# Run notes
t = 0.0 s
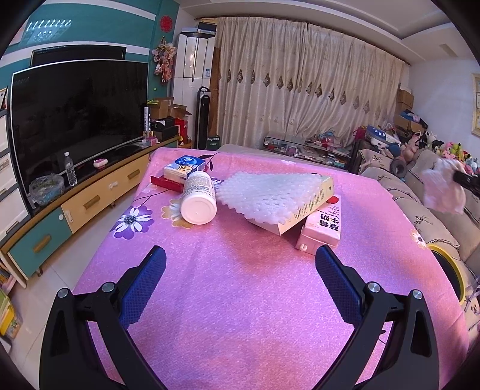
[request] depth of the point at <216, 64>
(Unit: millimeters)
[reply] Around 2211mm.
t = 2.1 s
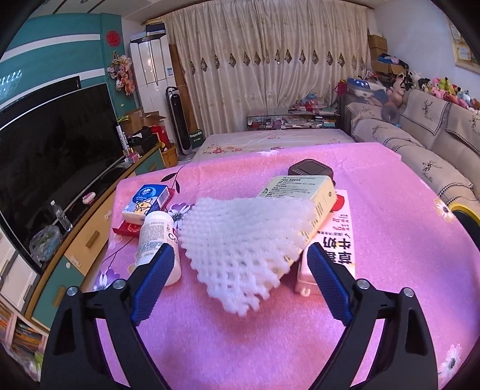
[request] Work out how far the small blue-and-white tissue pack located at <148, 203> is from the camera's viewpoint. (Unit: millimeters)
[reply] It's roughly 252mm from the lens.
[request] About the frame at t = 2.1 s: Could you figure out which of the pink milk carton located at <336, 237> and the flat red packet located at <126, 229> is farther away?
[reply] The flat red packet sits farther back.
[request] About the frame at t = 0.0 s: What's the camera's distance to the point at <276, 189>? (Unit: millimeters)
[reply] 207mm, roughly.
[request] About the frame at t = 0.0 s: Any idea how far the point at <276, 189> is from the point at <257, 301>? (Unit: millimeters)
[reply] The distance is about 122mm.
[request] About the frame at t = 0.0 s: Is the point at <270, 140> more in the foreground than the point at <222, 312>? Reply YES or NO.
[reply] NO
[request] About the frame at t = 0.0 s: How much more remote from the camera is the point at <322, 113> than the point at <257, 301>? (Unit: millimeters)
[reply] My estimate is 2185mm.
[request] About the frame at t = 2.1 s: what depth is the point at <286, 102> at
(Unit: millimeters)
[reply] It's about 2384mm away.
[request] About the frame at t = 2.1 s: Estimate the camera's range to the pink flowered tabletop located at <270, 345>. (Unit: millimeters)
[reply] It's roughly 115mm from the lens.
